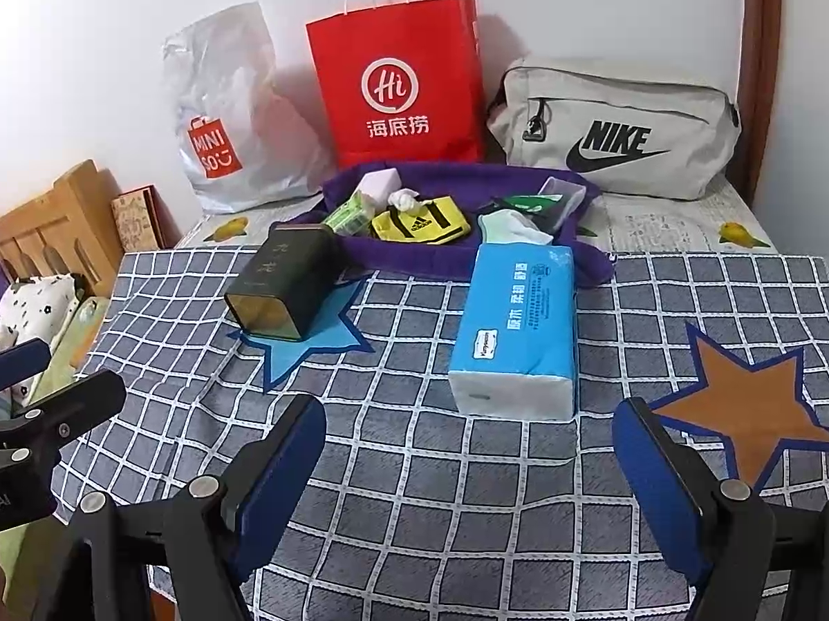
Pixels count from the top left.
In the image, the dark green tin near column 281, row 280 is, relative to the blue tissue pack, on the left.
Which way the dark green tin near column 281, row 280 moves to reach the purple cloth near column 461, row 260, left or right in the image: right.
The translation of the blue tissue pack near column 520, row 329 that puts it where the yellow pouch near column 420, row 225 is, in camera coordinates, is 10 cm left, 10 cm up and 19 cm forward.
